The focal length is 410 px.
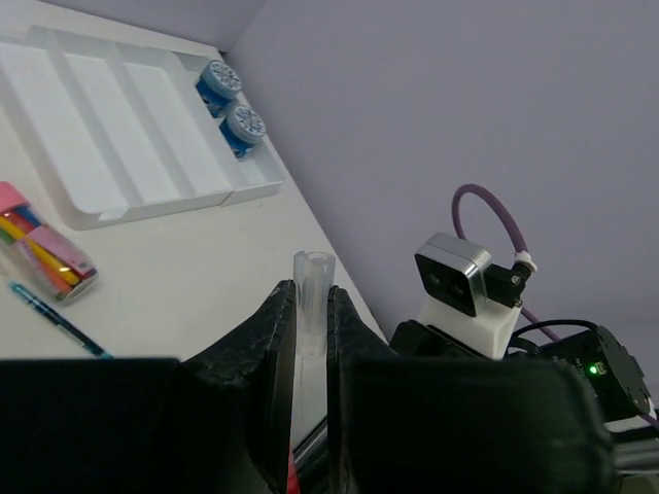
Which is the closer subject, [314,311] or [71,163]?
[314,311]

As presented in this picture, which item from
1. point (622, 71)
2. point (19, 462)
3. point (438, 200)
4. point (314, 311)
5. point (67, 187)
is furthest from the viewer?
point (438, 200)

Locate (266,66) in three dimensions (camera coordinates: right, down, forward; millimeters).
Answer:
(-129, -374, 816)

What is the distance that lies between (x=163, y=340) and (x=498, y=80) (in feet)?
1.940

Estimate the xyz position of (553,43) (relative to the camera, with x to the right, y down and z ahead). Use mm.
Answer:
(316, -292, 563)

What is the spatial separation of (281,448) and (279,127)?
2.614 feet

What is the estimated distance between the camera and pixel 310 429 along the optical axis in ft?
1.754

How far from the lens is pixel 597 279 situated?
598 millimetres

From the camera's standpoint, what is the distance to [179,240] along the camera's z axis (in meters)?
0.529

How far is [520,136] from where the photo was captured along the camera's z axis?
61.1cm

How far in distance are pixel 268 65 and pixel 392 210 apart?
1.283ft

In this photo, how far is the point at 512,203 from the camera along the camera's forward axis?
2.090ft

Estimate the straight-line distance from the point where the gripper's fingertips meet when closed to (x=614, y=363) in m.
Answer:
0.212

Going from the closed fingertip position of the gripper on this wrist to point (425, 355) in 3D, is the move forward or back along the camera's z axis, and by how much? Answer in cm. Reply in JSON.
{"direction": "forward", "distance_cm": 9.5}

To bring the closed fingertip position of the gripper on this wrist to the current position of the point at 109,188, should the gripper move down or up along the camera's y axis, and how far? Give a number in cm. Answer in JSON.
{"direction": "up", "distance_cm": 9.2}

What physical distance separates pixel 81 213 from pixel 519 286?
41.9 cm

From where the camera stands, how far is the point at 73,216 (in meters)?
0.425

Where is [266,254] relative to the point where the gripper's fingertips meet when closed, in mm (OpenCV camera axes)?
(-93, -10, 484)

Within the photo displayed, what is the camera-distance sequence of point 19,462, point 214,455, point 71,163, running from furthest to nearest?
point 71,163
point 214,455
point 19,462

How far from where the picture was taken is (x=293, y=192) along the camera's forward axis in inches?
30.33

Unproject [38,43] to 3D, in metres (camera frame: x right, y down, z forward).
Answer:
(-0.371, -0.264, 0.510)

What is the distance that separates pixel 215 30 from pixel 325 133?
29.5 cm

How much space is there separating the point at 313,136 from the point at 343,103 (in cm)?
8.8

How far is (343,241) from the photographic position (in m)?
0.813

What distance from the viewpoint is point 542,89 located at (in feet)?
1.910

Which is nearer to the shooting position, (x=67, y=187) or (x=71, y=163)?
(x=67, y=187)

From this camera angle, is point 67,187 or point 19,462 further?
point 67,187
